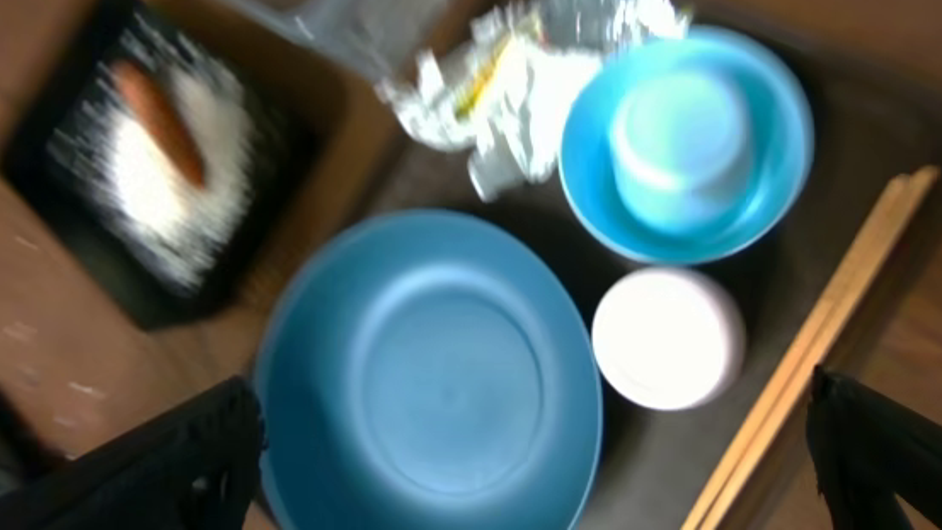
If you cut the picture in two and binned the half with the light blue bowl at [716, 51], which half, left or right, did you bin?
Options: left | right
right

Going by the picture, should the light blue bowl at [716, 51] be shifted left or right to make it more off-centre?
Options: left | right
right

